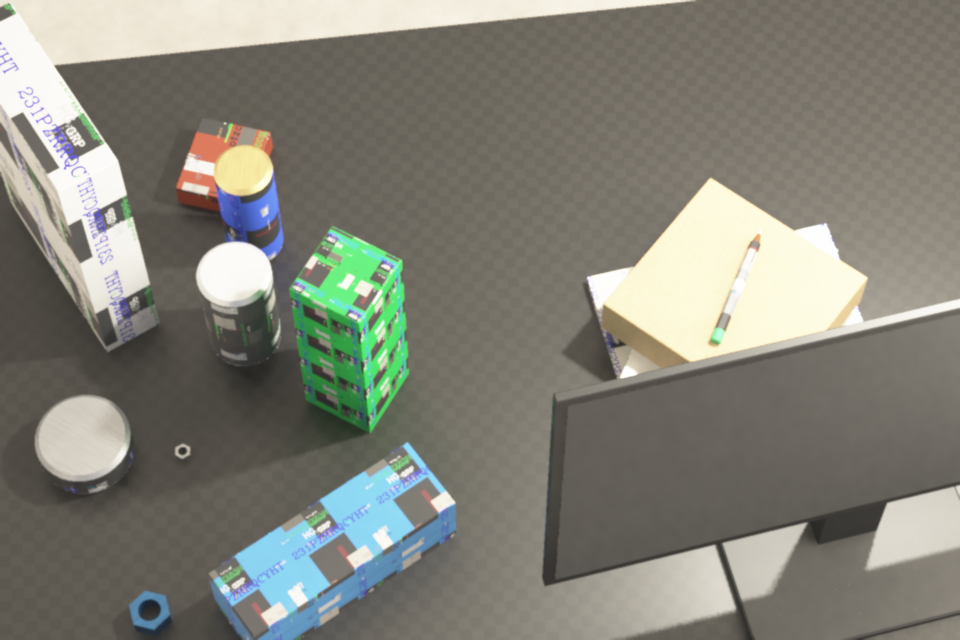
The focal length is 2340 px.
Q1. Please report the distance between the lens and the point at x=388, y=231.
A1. 7.3 ft

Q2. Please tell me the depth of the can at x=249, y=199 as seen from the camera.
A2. 6.9 ft

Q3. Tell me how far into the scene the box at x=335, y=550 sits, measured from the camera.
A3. 6.5 ft

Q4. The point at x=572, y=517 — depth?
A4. 6.0 ft

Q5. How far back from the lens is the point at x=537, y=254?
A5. 7.2 ft

